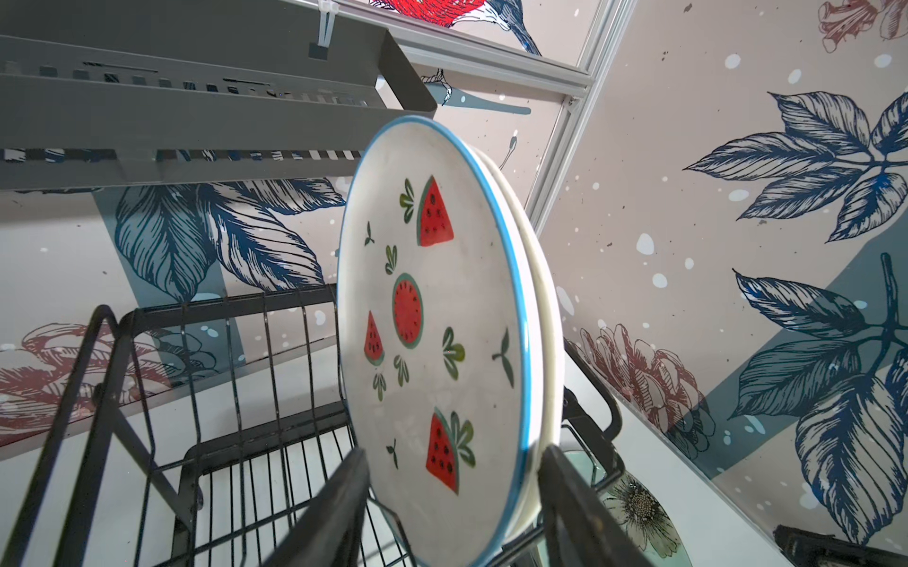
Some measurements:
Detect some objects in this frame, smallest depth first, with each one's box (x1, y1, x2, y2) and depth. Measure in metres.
- flower print plate: [338, 117, 543, 567]; 0.143 m
- gray metal shelf: [0, 0, 437, 189]; 0.148 m
- flower print plate: [540, 450, 691, 567]; 0.414 m

